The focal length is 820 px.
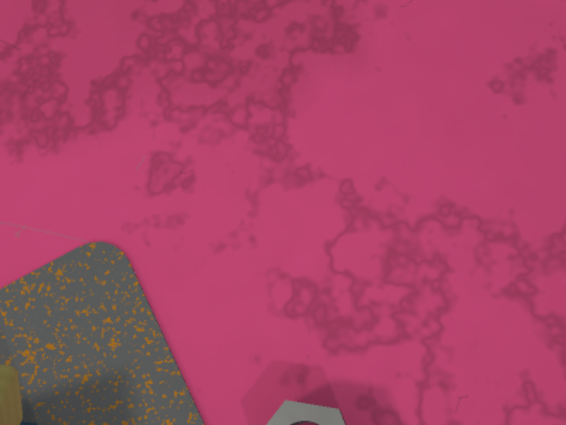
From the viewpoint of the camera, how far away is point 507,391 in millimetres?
235

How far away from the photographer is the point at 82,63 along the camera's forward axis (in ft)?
0.922

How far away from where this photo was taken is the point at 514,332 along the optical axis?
0.785 ft

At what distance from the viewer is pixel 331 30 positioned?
0.896ft

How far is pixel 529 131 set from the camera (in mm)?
255

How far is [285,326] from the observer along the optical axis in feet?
0.812

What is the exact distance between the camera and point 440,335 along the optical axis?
0.792ft

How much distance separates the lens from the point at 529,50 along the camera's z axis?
10.35 inches
